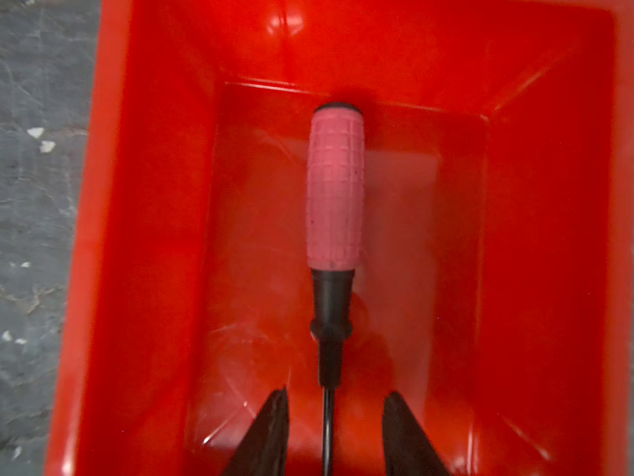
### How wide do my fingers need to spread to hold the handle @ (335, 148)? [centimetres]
Approximately 2.0 centimetres.

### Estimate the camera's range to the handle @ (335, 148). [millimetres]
Approximately 104 millimetres.

